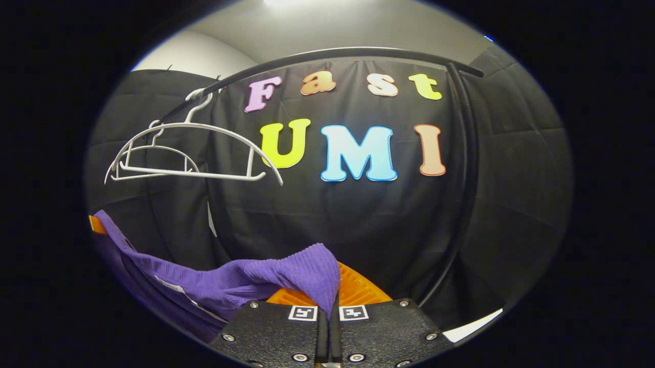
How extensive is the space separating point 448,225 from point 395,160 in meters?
0.545

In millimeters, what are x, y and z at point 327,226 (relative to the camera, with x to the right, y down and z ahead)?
(-4, 213, 775)

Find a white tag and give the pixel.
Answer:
(171, 286)

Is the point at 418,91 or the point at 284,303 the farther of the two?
the point at 418,91

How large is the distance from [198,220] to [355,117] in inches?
50.10

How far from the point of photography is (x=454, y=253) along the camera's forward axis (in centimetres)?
70.6

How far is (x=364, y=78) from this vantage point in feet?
2.643

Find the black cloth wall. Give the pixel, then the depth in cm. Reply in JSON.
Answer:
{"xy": [358, 225], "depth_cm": 75.8}

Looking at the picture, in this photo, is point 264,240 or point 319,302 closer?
point 319,302

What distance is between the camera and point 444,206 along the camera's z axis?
29.07 inches

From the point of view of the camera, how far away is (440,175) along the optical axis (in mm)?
730

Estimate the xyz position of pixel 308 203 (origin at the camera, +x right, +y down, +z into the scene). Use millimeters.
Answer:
(-97, 87, 798)

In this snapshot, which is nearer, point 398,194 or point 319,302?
point 319,302

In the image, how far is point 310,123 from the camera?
849mm

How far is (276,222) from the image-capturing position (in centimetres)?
82.4

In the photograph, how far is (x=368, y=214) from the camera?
756mm

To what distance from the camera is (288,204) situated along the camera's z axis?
32.18 inches

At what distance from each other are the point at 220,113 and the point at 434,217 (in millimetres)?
1676

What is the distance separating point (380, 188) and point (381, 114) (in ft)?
1.511
